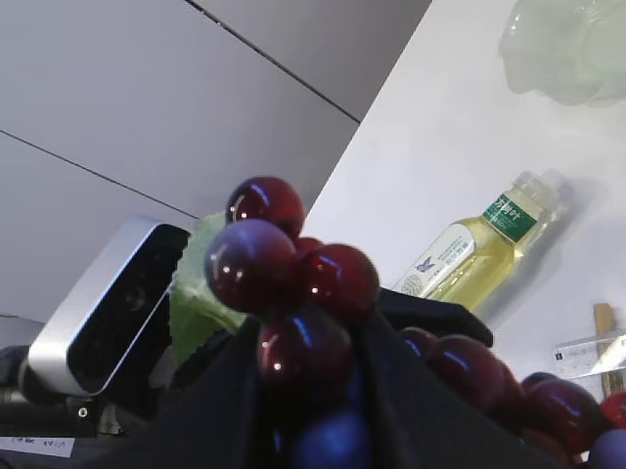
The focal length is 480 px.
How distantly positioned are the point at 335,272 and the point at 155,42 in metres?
1.102

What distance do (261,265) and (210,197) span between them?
1257mm

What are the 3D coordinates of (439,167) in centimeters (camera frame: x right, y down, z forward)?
(16.1, -6.3, 62.3)

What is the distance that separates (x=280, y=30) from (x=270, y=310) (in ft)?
3.562

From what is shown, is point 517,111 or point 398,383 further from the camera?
point 517,111

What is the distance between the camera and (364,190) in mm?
735

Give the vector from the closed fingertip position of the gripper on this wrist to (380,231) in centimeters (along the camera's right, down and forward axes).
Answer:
(9.1, -0.5, 54.6)

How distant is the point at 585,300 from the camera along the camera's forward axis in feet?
1.351

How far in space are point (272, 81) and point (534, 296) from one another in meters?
0.872

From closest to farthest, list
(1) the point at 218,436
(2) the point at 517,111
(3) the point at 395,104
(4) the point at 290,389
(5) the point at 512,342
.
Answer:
(1) the point at 218,436, (4) the point at 290,389, (5) the point at 512,342, (2) the point at 517,111, (3) the point at 395,104

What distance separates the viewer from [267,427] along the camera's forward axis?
90mm

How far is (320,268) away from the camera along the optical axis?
4.02 inches

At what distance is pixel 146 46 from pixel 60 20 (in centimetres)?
17.2

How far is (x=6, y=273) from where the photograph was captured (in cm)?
136.7

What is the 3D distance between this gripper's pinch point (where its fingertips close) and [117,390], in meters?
0.115

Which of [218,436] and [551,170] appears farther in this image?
[551,170]

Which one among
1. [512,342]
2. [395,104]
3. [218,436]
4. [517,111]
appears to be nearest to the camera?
[218,436]

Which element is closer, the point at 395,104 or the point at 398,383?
the point at 398,383

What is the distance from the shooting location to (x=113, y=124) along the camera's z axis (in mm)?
1154

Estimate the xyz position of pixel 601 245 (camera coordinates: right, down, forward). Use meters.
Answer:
(0.248, 0.026, 0.420)

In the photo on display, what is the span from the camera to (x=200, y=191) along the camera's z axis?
1.305 m

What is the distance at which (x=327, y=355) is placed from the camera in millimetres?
88

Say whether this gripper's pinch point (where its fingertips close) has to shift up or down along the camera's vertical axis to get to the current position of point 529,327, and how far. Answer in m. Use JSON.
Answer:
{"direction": "down", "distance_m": 0.077}

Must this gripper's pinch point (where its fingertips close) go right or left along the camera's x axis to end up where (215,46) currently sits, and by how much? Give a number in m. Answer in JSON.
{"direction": "left", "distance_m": 0.224}

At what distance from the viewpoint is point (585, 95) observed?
44.0 centimetres

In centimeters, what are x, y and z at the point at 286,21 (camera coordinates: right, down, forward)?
(-6.5, -43.9, 108.4)

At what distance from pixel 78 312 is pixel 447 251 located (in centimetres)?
36.0
